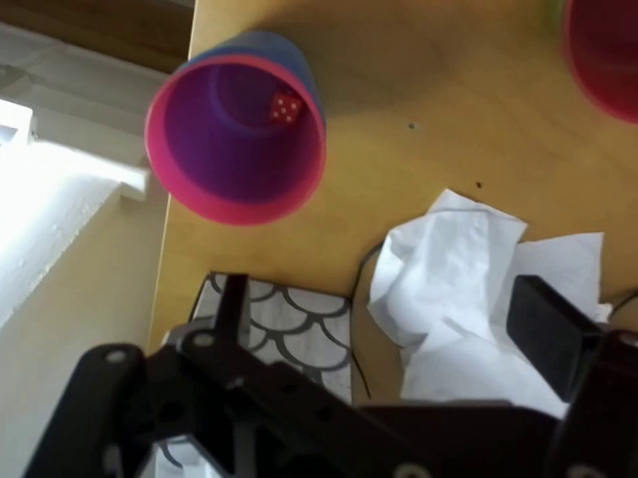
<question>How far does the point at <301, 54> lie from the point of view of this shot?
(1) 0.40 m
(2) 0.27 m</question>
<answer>(2)</answer>
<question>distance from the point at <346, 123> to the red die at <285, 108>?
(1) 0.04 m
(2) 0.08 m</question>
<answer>(1)</answer>
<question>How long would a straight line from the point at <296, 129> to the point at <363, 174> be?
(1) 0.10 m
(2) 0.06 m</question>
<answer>(2)</answer>
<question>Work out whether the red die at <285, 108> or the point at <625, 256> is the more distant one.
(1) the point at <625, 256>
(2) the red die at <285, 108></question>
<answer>(1)</answer>
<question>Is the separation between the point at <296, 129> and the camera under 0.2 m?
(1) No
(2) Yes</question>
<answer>(1)</answer>
